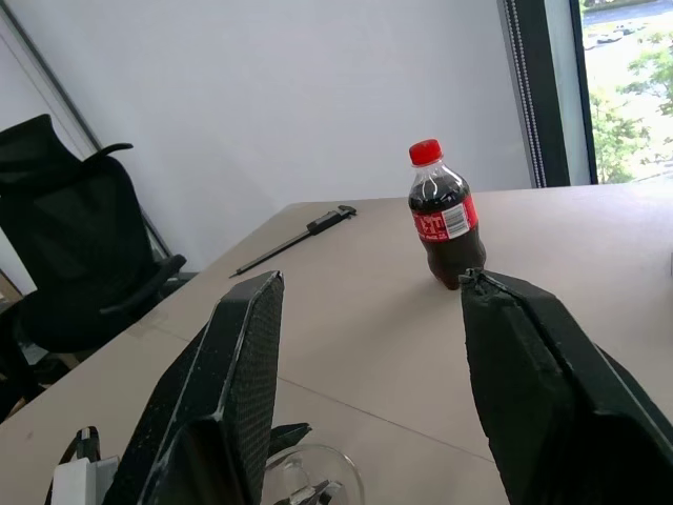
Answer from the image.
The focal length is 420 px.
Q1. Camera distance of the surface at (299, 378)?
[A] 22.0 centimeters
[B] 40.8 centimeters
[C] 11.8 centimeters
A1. B

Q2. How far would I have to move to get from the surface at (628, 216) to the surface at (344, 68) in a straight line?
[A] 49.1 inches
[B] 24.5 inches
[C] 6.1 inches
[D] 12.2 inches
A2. B

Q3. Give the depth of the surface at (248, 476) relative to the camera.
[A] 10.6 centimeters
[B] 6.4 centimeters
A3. B

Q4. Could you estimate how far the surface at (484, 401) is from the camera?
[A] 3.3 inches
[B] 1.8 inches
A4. A

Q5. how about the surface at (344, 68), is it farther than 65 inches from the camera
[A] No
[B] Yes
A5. A

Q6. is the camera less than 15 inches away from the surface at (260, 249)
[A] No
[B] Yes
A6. A

